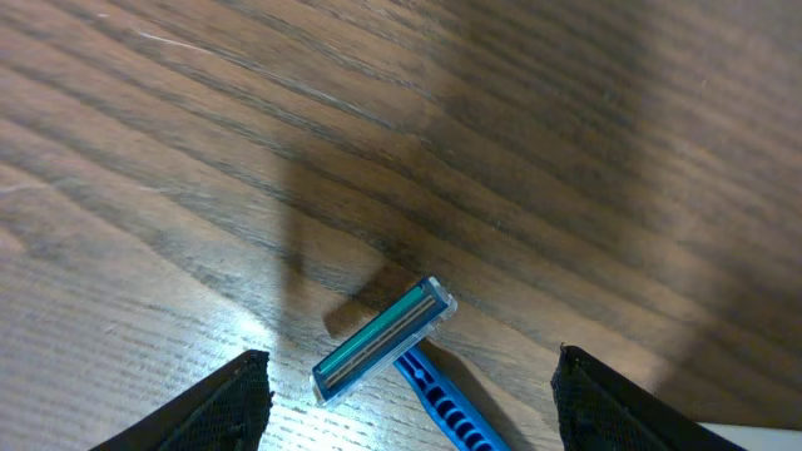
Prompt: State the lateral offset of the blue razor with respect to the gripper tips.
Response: left: 0.004 m

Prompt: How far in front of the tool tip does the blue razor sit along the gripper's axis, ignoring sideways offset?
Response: around 0.010 m

